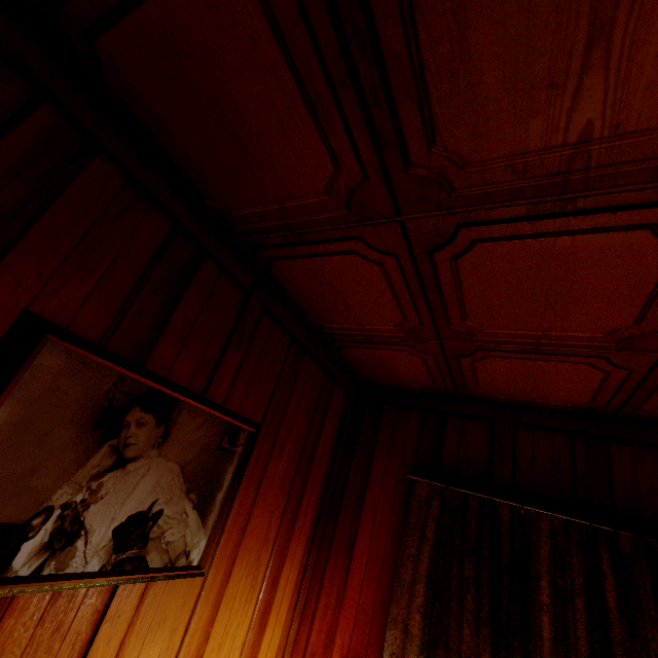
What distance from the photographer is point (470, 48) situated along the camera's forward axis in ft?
2.09

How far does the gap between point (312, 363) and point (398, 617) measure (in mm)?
1455

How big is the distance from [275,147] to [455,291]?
0.83 m

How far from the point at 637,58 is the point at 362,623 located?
102 inches

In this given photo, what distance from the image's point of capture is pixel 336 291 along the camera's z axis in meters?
1.54

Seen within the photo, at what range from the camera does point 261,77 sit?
0.79 m

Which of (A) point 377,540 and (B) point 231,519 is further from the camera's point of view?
(A) point 377,540

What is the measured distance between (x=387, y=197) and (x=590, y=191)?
51 centimetres

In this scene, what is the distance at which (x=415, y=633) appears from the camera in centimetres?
171

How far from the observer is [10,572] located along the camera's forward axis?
835 millimetres

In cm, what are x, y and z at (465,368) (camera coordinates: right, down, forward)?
(78, 23, 188)

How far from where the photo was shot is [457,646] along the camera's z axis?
1.67 meters

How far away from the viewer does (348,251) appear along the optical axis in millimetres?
1266

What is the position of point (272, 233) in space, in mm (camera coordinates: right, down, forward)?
(-222, -376, 1301)

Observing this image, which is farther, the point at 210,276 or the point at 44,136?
the point at 210,276

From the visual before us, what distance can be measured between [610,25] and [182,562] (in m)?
1.91

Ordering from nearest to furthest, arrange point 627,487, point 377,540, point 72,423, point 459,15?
point 459,15, point 72,423, point 627,487, point 377,540

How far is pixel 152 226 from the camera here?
114 cm

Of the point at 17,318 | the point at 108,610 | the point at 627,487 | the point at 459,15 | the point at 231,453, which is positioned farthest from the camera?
the point at 627,487

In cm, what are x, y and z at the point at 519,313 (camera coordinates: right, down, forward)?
(75, -6, 130)

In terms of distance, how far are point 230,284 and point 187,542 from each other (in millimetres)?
1056

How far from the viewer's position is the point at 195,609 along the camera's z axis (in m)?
1.36

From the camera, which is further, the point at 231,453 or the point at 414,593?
the point at 414,593
